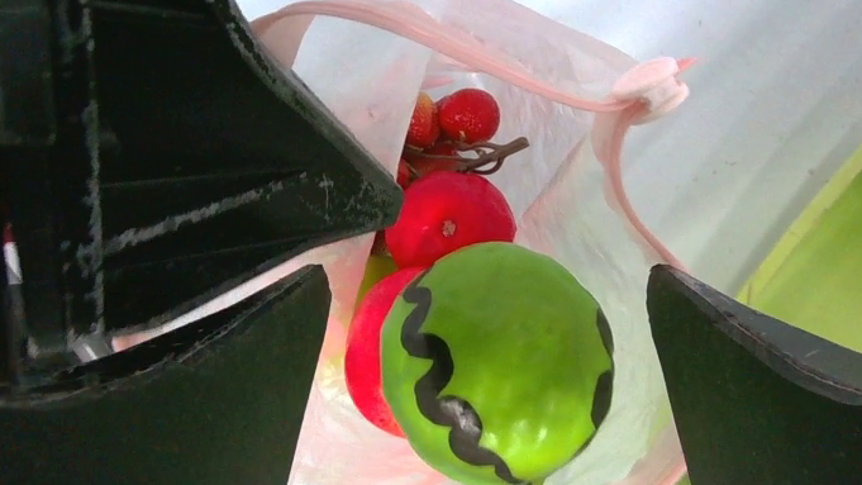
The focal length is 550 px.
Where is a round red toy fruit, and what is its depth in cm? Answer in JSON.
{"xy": [456, 214], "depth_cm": 27.5}
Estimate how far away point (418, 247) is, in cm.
27.1
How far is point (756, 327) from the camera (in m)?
0.098
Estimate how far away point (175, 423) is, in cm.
7.7
